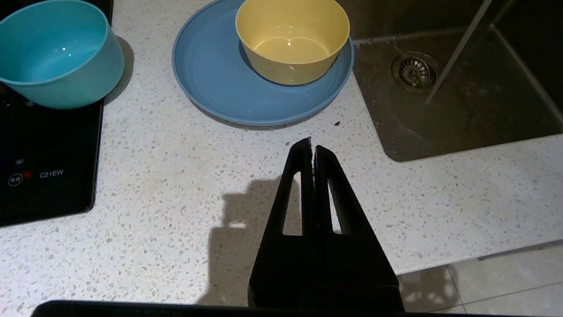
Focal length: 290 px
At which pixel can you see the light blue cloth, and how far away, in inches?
There isn't a light blue cloth in this view.
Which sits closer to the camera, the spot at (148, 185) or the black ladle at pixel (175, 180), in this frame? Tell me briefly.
This image doesn't seem to have a black ladle in it.
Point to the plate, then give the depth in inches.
(219, 83), 12.5 in
